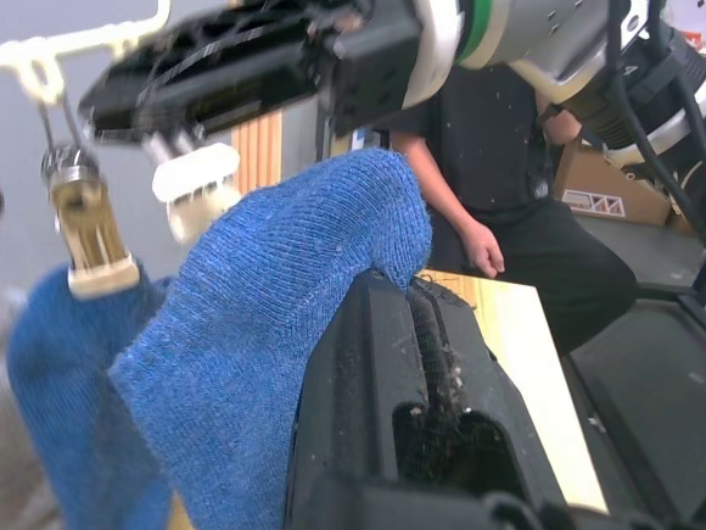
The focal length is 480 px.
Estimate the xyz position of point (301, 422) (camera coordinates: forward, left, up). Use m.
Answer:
(0.066, 0.007, -0.022)

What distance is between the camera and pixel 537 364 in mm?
475

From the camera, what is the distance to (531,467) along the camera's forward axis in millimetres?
61

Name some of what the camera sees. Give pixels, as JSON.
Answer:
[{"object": "clip", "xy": [199, 188]}]

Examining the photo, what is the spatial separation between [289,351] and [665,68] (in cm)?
23.2

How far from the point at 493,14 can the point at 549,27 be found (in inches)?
1.54

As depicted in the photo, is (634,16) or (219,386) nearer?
(219,386)

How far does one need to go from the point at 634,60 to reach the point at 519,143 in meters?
0.761

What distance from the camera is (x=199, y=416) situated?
0.090m

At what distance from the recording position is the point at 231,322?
9.2 cm

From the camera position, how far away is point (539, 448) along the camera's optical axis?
0.213ft

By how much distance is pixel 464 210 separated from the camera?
0.966 metres

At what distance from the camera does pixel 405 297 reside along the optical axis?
96 millimetres

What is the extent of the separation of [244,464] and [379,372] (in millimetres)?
41

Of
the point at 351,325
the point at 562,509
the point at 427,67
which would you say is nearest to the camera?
the point at 562,509

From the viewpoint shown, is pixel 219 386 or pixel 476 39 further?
pixel 476 39

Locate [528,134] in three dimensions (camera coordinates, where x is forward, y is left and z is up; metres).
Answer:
(0.942, -0.348, 0.257)

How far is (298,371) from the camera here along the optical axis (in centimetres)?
9.1
